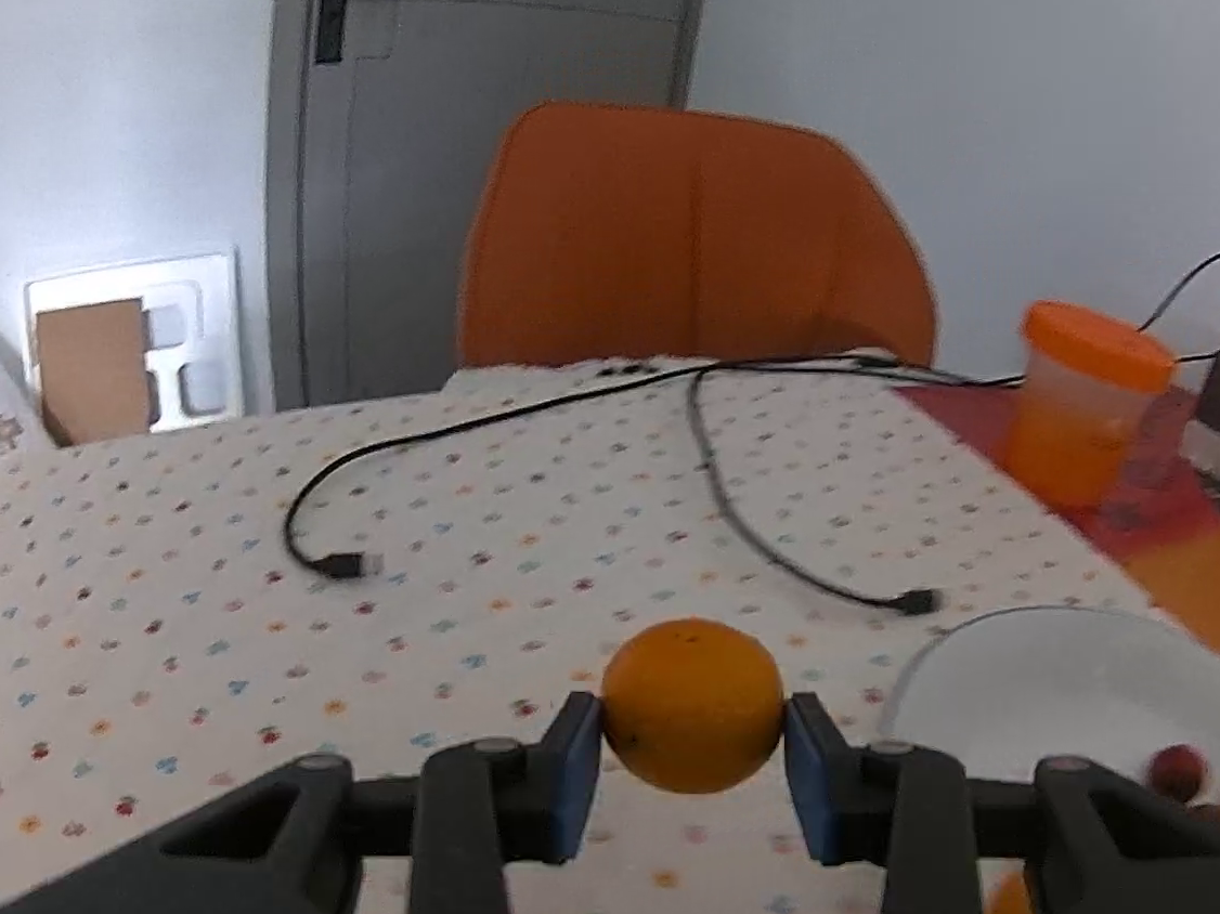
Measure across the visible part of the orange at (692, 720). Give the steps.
Actual size ≈ 3.3 cm
Endpoints: (692, 618), (692, 793)
Apparent size = 793 − 618 = 175 px
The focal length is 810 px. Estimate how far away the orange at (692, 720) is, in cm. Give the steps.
Distance = focal length × actual size / apparent size = 810 × 3.3 / 175 = 15.3 cm
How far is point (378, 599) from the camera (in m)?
0.299
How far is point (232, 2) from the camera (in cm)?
105.9
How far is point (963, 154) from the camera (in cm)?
101.6
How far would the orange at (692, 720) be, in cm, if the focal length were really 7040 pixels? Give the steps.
Distance = focal length × actual size / apparent size = 7040 × 3.3 / 175 = 132.8 cm
